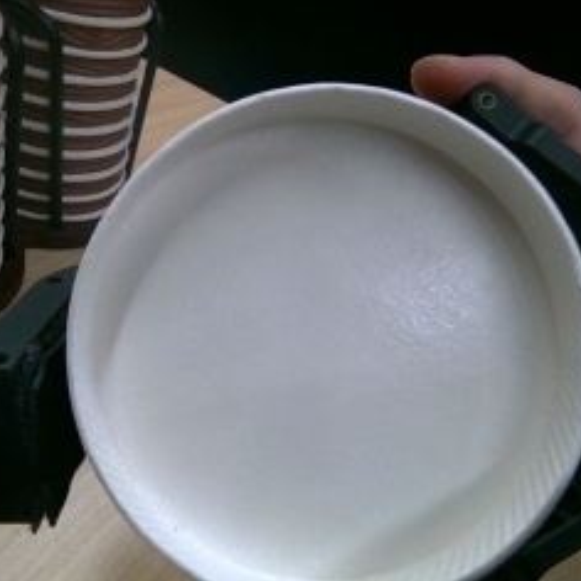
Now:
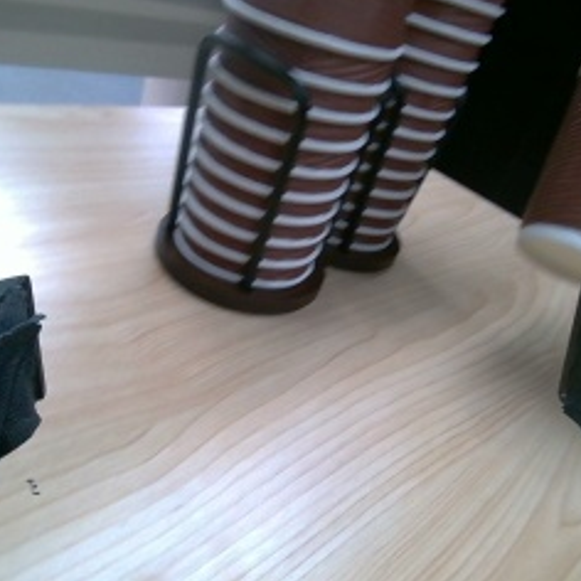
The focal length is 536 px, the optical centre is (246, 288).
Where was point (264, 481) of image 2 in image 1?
out of view
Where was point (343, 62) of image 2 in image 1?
out of view
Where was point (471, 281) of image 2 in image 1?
hidden
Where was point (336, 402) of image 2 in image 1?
hidden
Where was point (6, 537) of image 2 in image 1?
out of view
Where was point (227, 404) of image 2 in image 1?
out of view
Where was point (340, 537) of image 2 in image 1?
out of view
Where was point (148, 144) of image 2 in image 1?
out of view
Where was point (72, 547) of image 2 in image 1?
out of view
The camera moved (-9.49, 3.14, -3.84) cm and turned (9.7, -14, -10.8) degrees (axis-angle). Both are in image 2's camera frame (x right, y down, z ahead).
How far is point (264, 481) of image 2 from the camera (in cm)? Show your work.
In image 1: out of view, so can't triangulate
Depth: about 21.2 cm
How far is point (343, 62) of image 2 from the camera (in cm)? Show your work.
In image 1: out of view, so can't triangulate
Depth: about 23.1 cm
